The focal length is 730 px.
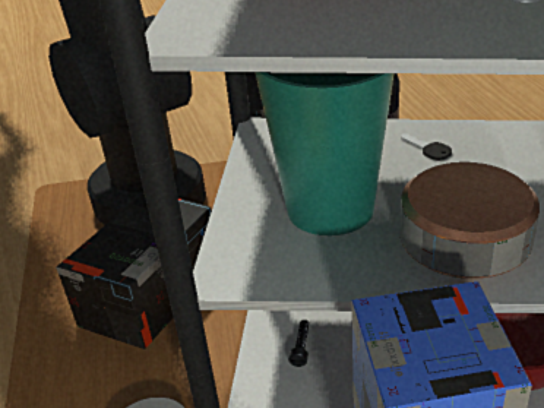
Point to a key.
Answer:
[429, 149]

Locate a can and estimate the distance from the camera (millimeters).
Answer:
(468, 220), 417 millimeters

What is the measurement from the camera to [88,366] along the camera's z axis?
24.08 inches

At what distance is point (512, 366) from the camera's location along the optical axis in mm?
323

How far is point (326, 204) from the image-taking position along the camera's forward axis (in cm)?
45.6

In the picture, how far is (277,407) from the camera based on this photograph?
1.795 feet

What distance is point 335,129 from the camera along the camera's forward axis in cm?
41.9
